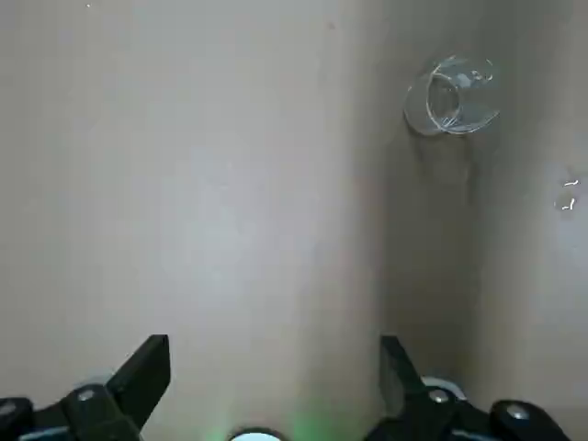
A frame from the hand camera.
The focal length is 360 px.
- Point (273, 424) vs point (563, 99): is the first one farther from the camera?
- yep
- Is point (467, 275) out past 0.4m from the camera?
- yep
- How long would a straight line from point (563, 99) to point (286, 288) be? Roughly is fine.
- approximately 0.53m
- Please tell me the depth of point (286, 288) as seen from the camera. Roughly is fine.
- approximately 0.62m
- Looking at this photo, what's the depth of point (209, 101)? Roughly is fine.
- approximately 0.55m
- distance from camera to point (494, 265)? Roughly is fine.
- approximately 0.61m
